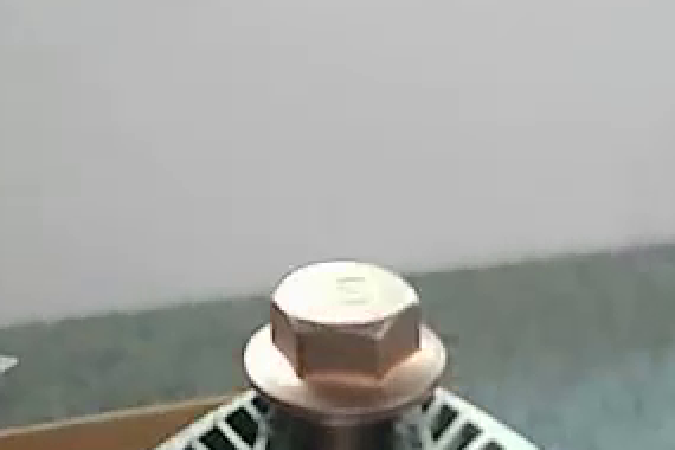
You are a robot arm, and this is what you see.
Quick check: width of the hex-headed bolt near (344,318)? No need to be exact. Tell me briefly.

My estimate is 17 mm.

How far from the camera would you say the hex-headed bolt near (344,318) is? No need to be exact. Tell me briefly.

Roughly 119 mm from the viewpoint.

